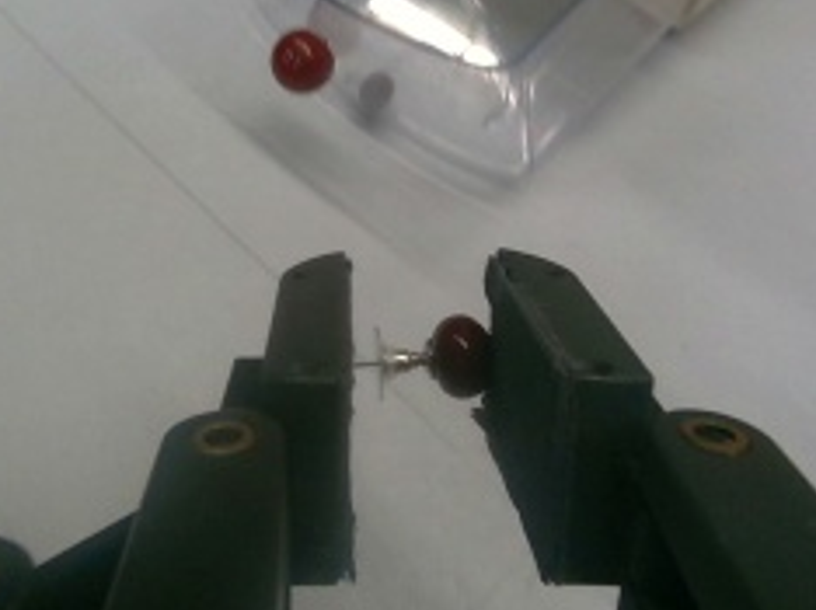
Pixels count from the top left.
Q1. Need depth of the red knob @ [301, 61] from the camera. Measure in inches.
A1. 7.8

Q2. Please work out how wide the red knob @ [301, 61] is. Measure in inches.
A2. 0.6

